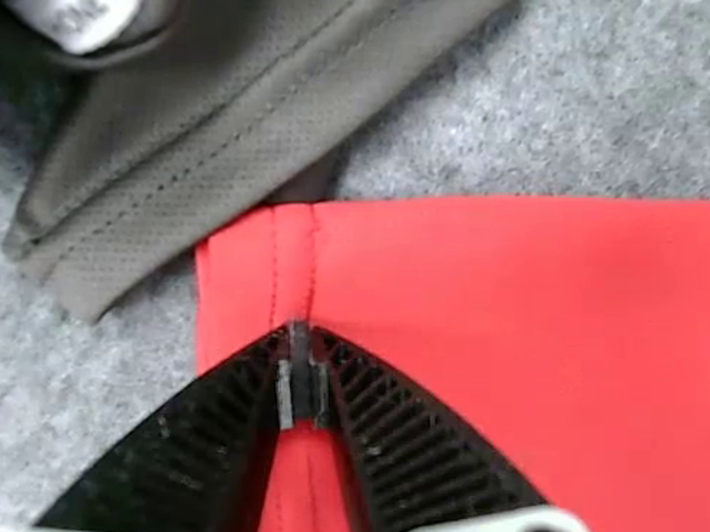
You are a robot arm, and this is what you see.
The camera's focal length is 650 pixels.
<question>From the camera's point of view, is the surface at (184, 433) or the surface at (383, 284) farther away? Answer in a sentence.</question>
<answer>Between the surface at (383, 284) and the surface at (184, 433), the greater distance from the camera belongs to the surface at (383, 284).</answer>
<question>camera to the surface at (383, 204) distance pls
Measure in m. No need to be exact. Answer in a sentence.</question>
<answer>The estimated depth of the surface at (383, 204) from the camera is 0.13 meters.</answer>
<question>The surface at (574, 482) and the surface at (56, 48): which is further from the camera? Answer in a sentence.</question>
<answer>Looking at the surface at (574, 482) and the surface at (56, 48), the one further back is the surface at (574, 482).</answer>
